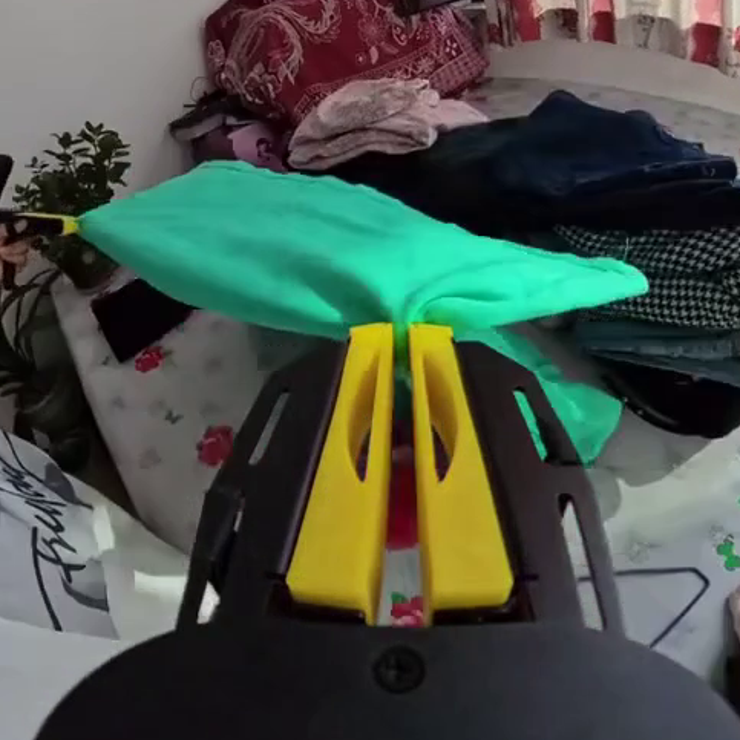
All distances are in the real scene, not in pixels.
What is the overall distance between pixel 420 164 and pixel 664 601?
70.1cm

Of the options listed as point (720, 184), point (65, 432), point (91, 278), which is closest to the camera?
point (720, 184)

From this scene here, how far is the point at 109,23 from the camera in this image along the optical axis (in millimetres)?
953

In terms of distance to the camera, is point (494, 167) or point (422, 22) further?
point (422, 22)

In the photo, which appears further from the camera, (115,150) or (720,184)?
(115,150)

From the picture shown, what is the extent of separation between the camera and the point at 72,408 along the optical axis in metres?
1.346

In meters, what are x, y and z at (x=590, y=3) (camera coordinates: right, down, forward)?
(0.740, -1.216, 0.993)

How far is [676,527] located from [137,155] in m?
1.732

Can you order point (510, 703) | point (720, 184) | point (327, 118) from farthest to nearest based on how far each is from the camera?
point (327, 118)
point (720, 184)
point (510, 703)

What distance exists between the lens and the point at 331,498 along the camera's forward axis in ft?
0.244

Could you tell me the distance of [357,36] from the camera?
3.803ft

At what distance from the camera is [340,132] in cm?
72.0

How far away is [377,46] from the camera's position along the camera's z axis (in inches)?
47.44

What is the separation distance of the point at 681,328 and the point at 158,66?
1645 millimetres

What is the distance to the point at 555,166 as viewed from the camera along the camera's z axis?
474 mm

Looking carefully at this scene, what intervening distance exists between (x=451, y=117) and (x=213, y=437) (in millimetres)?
680

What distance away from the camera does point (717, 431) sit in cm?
44.9

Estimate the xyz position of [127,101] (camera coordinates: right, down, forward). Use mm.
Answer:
(-833, -888, 1147)

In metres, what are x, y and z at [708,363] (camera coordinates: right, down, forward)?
(0.397, -0.001, 0.411)

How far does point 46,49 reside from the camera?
868mm

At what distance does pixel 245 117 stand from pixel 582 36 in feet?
3.864

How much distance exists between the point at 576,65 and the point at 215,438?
1.763m
